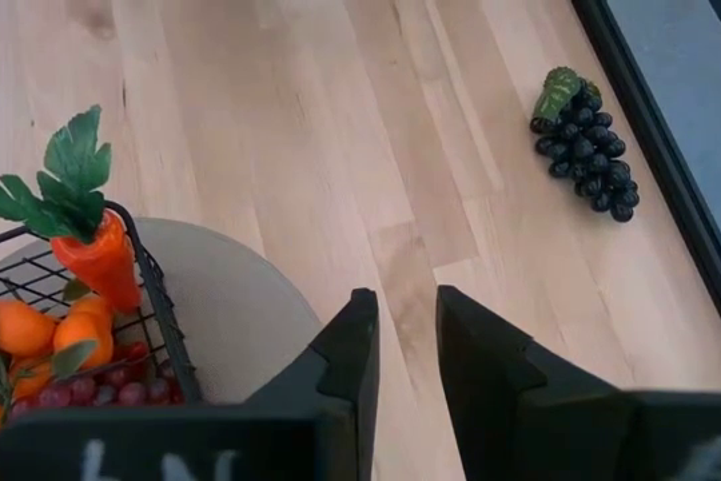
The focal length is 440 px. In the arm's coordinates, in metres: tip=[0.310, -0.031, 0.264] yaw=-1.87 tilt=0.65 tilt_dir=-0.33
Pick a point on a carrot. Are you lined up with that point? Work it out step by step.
Carrot: pixel (99, 261)
Where the gripper would land, going straight down: (359, 355)
Gap right in the picture ≈ -0.160 m
Gap up in the picture ≈ 0.049 m
Picture right, in the arm's axes = (cos(yaw), sin(yaw)) = (cos(-1.87), sin(-1.87)) = (-0.295, -0.956)
Picture up, in the arm's axes = (-sin(yaw), cos(yaw)) = (0.956, -0.295)
Move = gap right * picture right + gap up * picture up = -0.160 * (-0.295, -0.956) + 0.049 * (0.956, -0.295) = (0.094, 0.139) m
Target = tip + move = (0.310, -0.031) + (0.094, 0.139) = (0.404, 0.108) m
Distance to move = sqrt(0.094^2 + 0.139^2) = 0.168 m
Lined up (within 0.02 m)? 0.168 >= 0.02, so no
